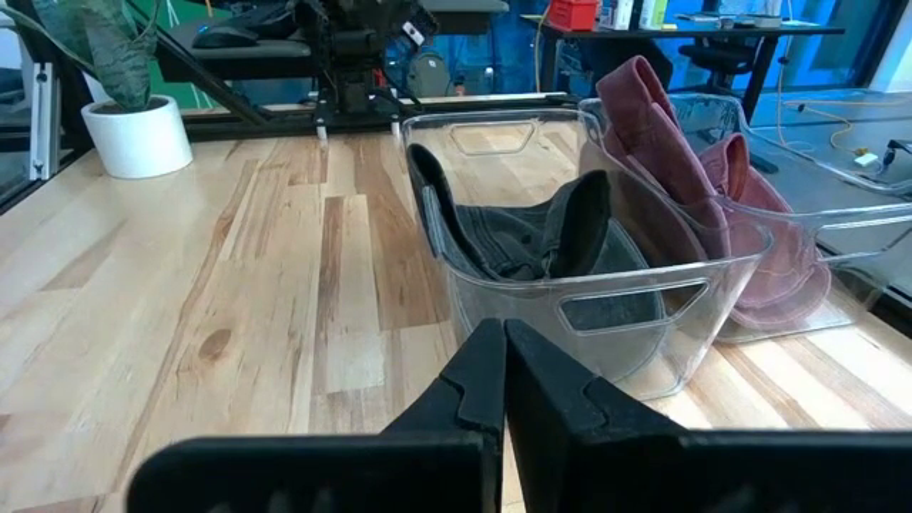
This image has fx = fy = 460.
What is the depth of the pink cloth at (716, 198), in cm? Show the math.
Actual size ≈ 22.7 cm
Endpoints: (618, 68), (804, 316)
Size in pixels = √((804 − 618)² + (316 − 68)²) = 310 px
Distance = focal length × actual size / size in pixels = 460 × 22.7 / 310 = 33.7 cm
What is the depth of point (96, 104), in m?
0.541
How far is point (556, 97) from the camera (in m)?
0.840
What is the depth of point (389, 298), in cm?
35.6
